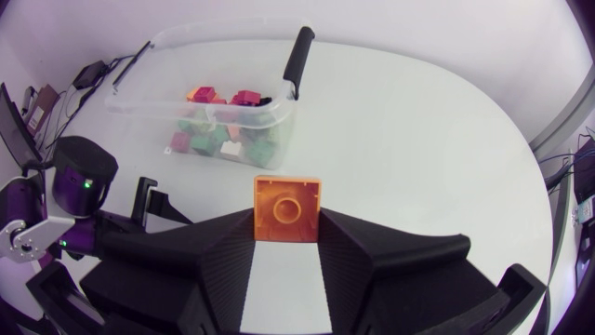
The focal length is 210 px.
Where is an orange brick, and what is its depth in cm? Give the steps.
Position in the image: (286, 207)
Edge pixels: (254, 208), (319, 210)
Size in pixels = sqrt((319 - 254)**2 + (210 - 208)**2) = 65 px
Real size ~ 3.2 cm
Distance = focal length * real size / size in pixels = 210 * 3.2 / 65 = 10.3 cm
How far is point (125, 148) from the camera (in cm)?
39.3
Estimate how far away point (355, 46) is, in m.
0.482
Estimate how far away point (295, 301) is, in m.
0.245
